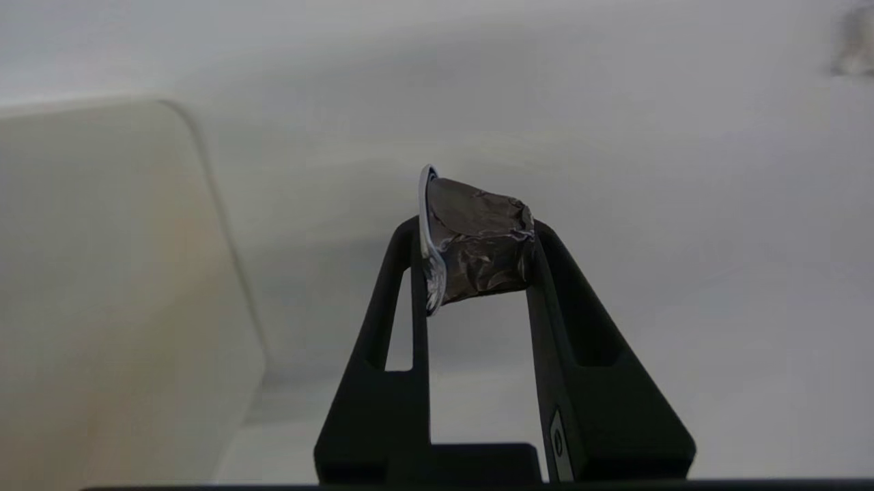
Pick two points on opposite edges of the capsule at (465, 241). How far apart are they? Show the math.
Physical size ≈ 2.6 cm
Opposite edges: (421, 243), (534, 240)
Size in the image = √((534 - 421)² + (243 - 240)²) = 113 px
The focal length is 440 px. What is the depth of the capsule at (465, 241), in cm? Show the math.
Distance = focal length · physical size / size in the image = 440 · 2.6 / 113 = 10.1 cm
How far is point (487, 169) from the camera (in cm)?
14.8
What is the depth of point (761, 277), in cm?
16.5
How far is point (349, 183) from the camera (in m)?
0.150
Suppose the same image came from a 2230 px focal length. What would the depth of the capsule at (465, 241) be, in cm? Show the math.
Distance = focal length · physical size / size in the image = 2230 · 2.6 / 113 = 51.3 cm
